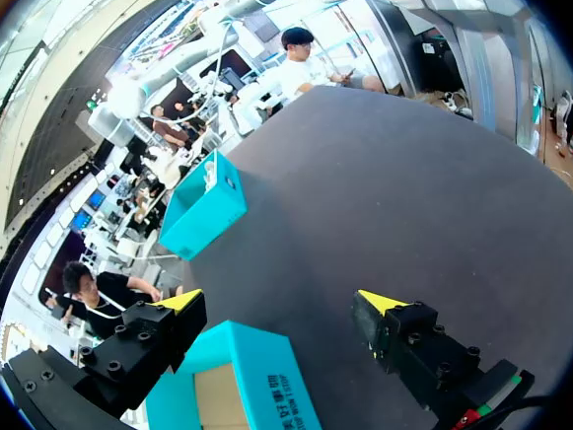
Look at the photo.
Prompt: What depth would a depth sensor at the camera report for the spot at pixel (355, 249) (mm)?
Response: 366 millimetres

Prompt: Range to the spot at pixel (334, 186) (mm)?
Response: 491 millimetres

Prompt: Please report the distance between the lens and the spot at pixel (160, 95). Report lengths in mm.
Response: 4206 millimetres

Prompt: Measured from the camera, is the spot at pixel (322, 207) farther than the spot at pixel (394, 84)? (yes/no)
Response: No

